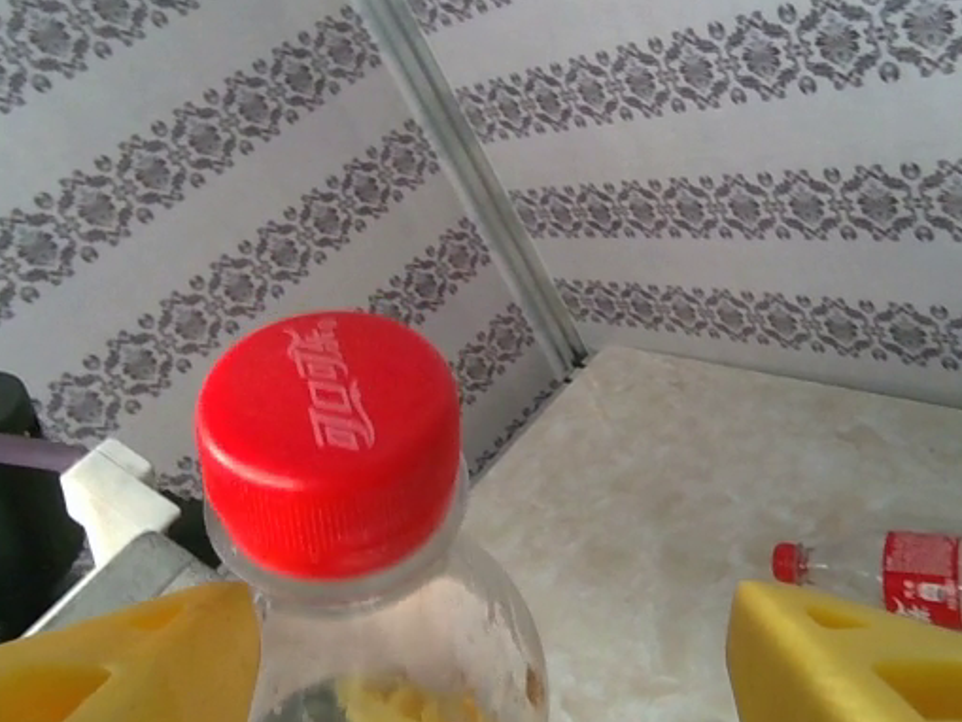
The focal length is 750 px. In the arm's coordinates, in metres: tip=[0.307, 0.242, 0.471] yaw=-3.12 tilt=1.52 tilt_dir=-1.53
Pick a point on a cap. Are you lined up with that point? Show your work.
Cap: pixel (282, 450)
Spot straight below the gripper: (494, 617)
Offset right in the image ≈ -0.008 m
Offset up in the image ≈ -0.002 m
Image right, in the arm's axes = (cos(yaw), sin(yaw)) = (cos(-3.12), sin(-3.12)) = (-1.000, -0.022)
Image up, in the arm's axes = (-sin(yaw), cos(yaw)) = (0.022, -1.000)
Move = offset right × image right + offset up × image up = -0.008 × (-1.000, -0.022) + (-0.002) × (0.022, -1.000) = (0.008, 0.002) m
Goal = tip + move = (0.307, 0.242) + (0.008, 0.002) = (0.315, 0.244) m
Distance to move = √(0.008² + 0.002²) = 0.008 m
Lined up (within 0.02 m)? 0.008 < 0.02, so yes
